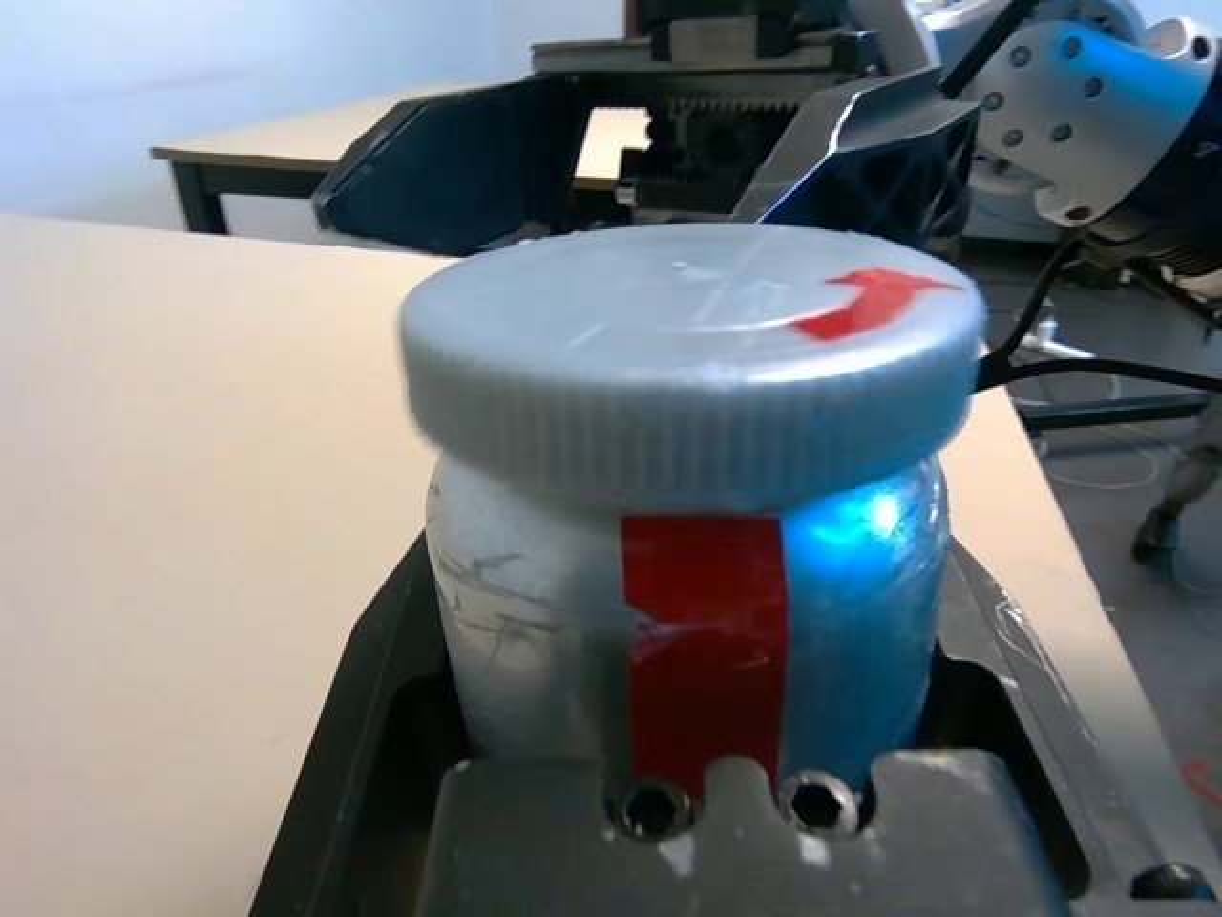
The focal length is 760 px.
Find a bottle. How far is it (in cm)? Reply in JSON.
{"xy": [705, 633], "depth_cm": 7.4}
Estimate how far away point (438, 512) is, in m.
0.086
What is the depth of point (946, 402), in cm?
7.3
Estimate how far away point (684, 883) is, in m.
0.062
